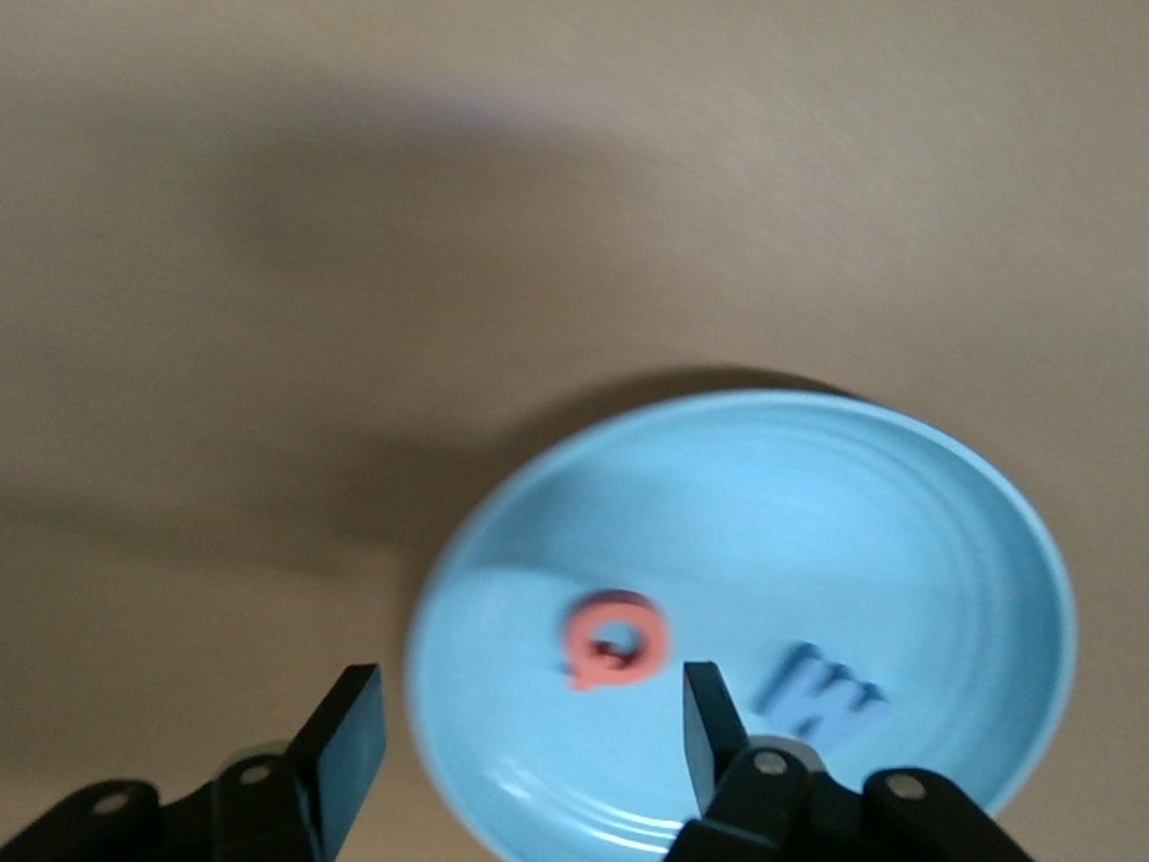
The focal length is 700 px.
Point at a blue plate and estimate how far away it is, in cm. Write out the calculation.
Pixel: (803, 534)
Edge pixels: (407, 665), (1065, 572)
Span in pixels = sqrt((1065 - 407)**2 + (665 - 572)**2) = 665 px
True span ~ 18.8 cm
Depth = focal length * true span / span in pixels = 700 * 18.8 / 665 = 19.8 cm
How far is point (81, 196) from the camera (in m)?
0.179
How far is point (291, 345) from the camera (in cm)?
19.3
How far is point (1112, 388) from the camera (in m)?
0.200
